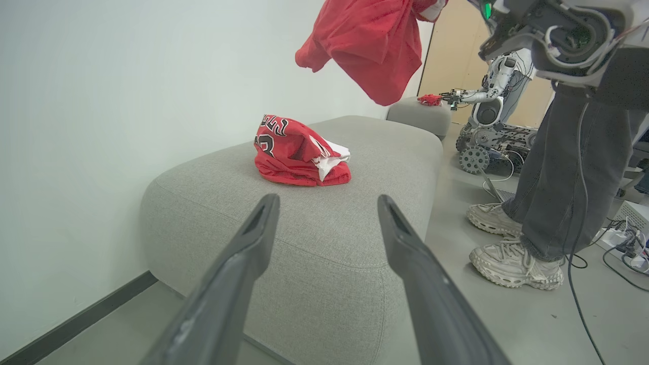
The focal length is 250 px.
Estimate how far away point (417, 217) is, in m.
0.496
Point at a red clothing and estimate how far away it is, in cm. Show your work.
Location: (291, 147)
Opposite edges: (296, 184), (309, 128)
Apparent size = √((309 − 296)² + (184 − 128)²) = 57 px
Real size ≈ 10.7 cm
Distance = focal length × real size / apparent size = 250 × 10.7 / 57 = 46.9 cm
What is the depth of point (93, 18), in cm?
36.9
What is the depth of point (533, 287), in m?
0.770
